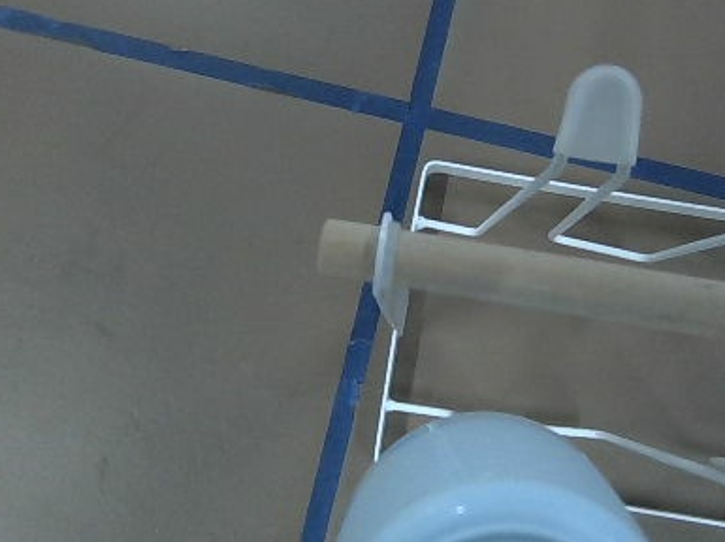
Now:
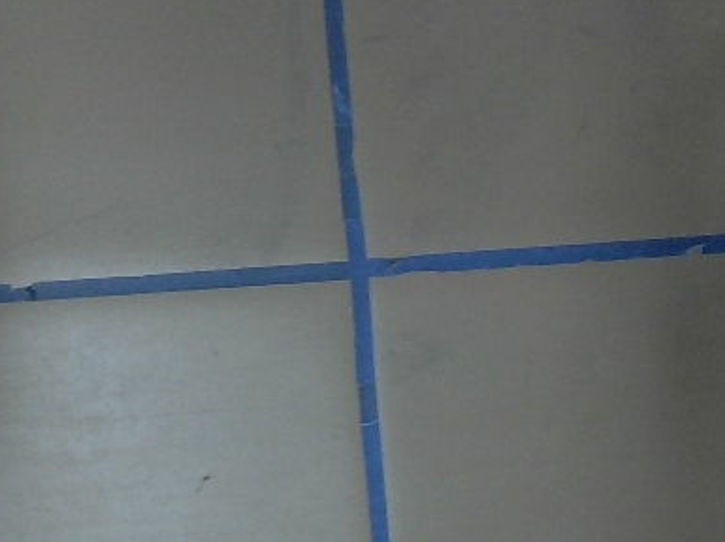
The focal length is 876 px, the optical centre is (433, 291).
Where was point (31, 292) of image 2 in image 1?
out of view
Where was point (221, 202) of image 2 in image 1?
out of view
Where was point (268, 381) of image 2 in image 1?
out of view
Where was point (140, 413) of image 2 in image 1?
out of view
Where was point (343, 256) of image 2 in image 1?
out of view
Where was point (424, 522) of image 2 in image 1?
out of view
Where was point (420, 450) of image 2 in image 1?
out of view
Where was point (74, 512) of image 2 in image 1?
out of view
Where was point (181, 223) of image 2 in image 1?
out of view
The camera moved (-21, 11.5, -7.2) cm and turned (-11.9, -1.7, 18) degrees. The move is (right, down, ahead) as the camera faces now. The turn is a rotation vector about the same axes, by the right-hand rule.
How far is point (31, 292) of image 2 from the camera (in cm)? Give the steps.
Match in image 1: out of view, so can't triangulate
Depth by eye ≈ 47.8 cm
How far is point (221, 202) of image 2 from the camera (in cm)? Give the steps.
Match in image 1: out of view, so can't triangulate
Depth by eye ≈ 46.9 cm
